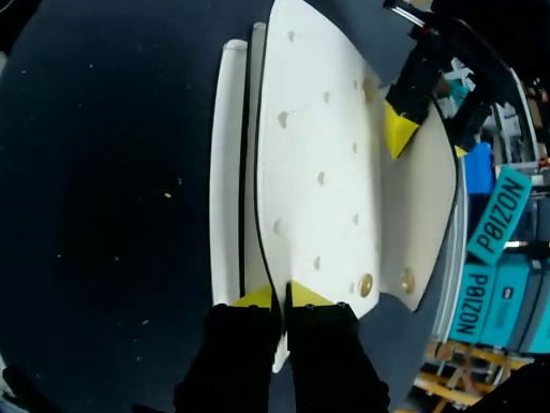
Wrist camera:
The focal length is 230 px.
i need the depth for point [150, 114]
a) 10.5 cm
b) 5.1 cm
a)
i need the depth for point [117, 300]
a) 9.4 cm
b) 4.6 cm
a)
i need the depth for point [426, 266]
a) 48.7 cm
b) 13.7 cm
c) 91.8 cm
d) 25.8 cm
b)
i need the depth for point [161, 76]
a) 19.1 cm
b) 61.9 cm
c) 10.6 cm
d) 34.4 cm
c)
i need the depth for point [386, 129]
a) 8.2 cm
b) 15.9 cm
b)
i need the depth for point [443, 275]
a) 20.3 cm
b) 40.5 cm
b)
